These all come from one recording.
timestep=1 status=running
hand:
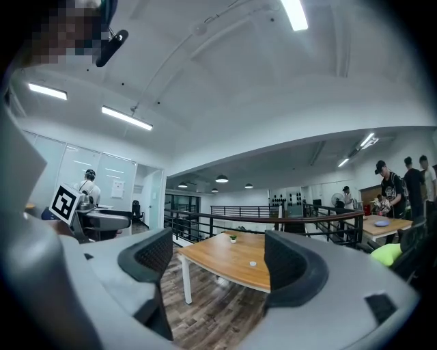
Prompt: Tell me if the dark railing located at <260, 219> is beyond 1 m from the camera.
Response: yes

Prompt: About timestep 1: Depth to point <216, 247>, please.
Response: 0.99 m

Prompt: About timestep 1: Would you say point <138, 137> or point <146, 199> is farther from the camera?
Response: point <146, 199>

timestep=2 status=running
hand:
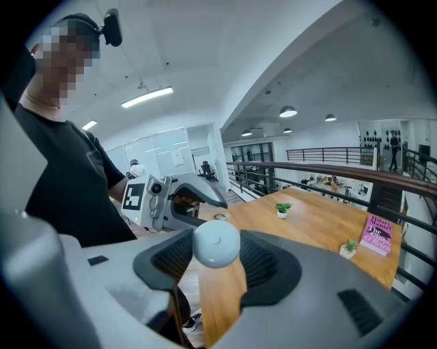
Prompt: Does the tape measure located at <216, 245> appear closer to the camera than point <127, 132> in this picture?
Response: yes

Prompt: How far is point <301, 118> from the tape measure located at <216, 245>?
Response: 7.66 m

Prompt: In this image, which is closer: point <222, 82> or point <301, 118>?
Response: point <222, 82>

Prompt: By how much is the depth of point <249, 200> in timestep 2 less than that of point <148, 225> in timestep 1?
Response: 1.44 m

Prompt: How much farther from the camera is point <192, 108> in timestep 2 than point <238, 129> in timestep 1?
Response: 0.86 m

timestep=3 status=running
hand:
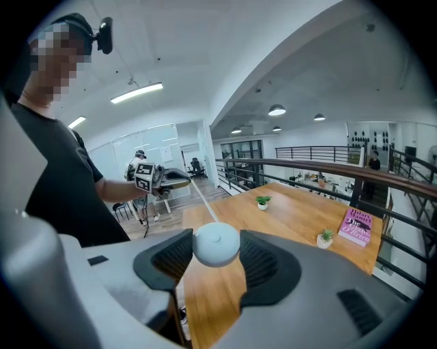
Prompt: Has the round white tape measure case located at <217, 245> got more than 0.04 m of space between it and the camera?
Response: yes

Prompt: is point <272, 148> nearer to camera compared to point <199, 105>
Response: no

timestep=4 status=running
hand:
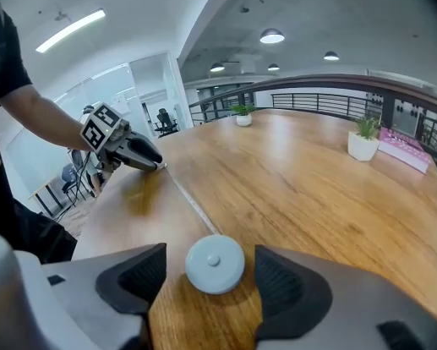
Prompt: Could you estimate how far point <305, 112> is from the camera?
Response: 0.64 m

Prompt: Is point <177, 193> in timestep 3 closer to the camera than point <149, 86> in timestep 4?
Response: yes

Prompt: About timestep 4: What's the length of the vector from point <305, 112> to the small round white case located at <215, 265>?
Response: 0.88 m

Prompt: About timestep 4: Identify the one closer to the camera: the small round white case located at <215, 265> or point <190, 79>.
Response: the small round white case located at <215, 265>

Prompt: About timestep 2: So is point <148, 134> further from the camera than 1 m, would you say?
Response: yes

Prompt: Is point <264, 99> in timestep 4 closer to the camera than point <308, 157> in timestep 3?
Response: no

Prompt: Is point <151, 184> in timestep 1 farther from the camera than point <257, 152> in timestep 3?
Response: no

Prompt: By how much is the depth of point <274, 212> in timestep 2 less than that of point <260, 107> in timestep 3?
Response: 3.87 m

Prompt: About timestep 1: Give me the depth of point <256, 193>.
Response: 7.19 m

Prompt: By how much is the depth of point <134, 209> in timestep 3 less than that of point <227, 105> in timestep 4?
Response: 4.45 m

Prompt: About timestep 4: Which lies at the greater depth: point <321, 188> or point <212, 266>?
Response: point <321, 188>

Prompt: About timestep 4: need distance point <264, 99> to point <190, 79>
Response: 4.41 m

